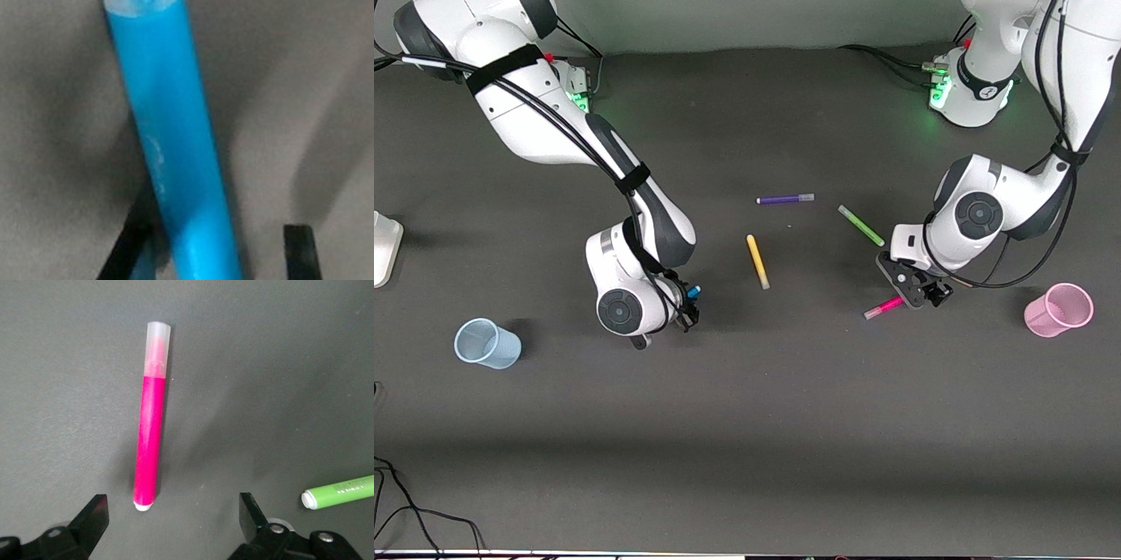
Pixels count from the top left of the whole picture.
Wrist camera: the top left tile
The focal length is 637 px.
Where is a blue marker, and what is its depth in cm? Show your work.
Pixel: (164, 162)
Edge pixels: (127, 90), (198, 72)
Apparent size = √((198 − 127)² + (90 − 72)²) = 73 px
Real size ≈ 1.6 cm
Depth = focal length × real size / apparent size = 637 × 1.6 / 73 = 14.0 cm
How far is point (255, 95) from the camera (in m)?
0.151
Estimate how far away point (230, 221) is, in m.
0.165
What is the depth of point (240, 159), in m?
0.158
